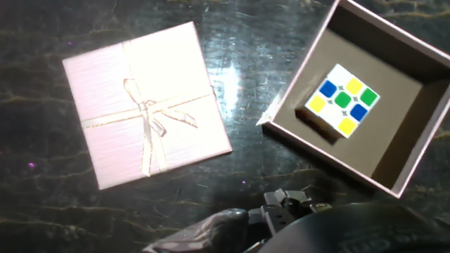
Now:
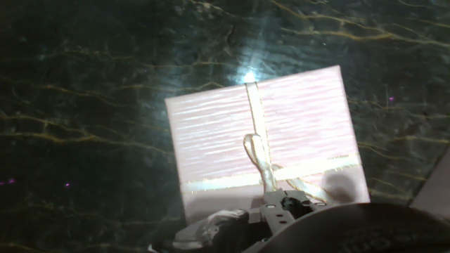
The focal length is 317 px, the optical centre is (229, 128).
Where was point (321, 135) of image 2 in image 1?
[182, 75]
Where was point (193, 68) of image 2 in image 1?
[89, 36]
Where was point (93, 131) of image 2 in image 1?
[17, 93]
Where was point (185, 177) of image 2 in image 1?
[84, 117]
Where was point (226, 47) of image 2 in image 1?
[113, 16]
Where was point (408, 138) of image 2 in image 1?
[259, 73]
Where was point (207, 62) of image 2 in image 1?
[100, 30]
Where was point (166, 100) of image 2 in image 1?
[64, 61]
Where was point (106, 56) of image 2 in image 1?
[21, 34]
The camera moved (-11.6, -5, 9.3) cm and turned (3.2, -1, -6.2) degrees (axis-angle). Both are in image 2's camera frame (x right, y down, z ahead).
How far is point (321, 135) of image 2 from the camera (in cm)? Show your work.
Same point in image 1: (182, 75)
Lens distortion: small
With the camera's turn undone = (182, 75) rotated by (-3.2, 1, 6.2) degrees = (193, 89)
Shift in x = 193 - 321 = -128 px
Pixels from centre = 193 - 229 = -36 px
Depth = (focal length × move right - pixels from centre × move ahead) / shift = (317 × (-11.6) - (-36) × 9.3) / (-128) = (-3677.2 - (-334.8)) / (-128) = -3342.4 / (-128) = 26.1 cm
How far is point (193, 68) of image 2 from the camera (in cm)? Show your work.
Same point in image 1: (89, 36)
Lens distortion: small
With the camera's turn undone = (89, 36) rotated by (-3.2, 1, 6.2) degrees = (107, 42)
Shift in x = 107 - 193 = -86 px
Pixels from centre = 107 - 229 = -122 px
Depth = (focal length × move right - pixels from centre × move ahead) / shift = (317 × (-11.6) - (-122) × 9.3) / (-86) = (-3677.2 - (-1134.6)) / (-86) = -2542.6 / (-86) = 29.6 cm
